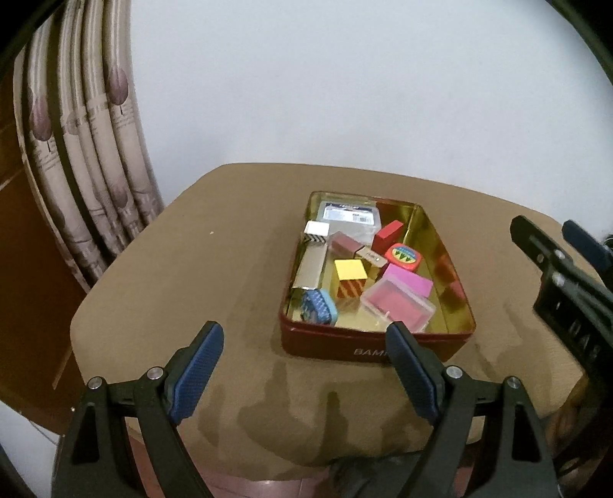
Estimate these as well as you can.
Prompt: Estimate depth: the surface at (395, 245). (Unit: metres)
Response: 0.307 metres

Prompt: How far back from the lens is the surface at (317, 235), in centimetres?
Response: 29.7 centimetres

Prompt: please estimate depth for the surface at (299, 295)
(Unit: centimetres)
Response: 24.6 centimetres

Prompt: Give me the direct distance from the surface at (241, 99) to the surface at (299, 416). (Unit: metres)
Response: 0.697 metres

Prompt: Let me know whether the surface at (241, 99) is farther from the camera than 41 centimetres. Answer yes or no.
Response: Yes

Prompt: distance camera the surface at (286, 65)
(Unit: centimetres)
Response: 44.0 centimetres

